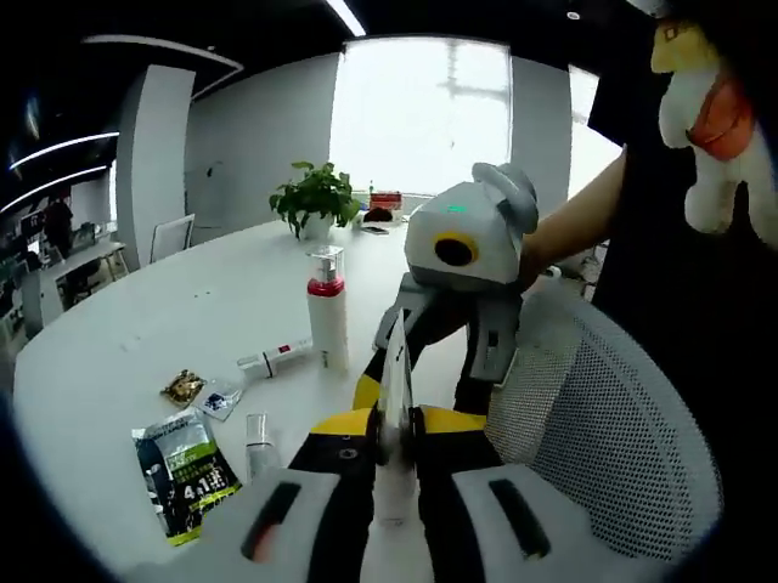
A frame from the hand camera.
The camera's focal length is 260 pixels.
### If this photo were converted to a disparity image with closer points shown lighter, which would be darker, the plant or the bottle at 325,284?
the plant

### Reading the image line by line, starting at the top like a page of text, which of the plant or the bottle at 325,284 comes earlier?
the plant

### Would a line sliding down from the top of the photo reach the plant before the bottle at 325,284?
yes

